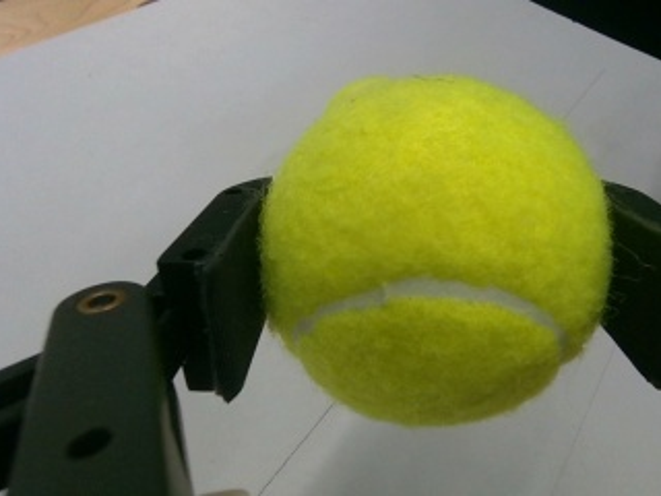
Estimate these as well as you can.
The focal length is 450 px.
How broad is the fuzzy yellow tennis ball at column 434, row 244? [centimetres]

6.4 centimetres

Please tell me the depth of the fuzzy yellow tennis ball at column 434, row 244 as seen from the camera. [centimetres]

6.8 centimetres

